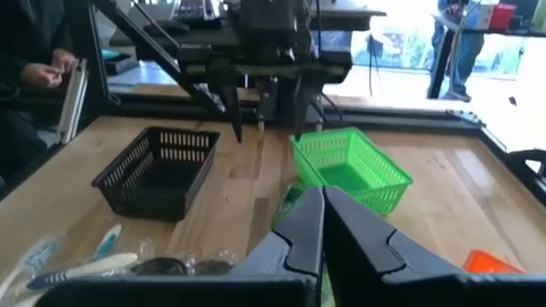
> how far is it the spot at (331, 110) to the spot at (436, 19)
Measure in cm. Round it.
218cm.
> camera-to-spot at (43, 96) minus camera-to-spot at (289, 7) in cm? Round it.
36cm.
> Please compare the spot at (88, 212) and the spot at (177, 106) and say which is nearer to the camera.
The spot at (88, 212).
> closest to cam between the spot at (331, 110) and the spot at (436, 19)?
The spot at (331, 110).
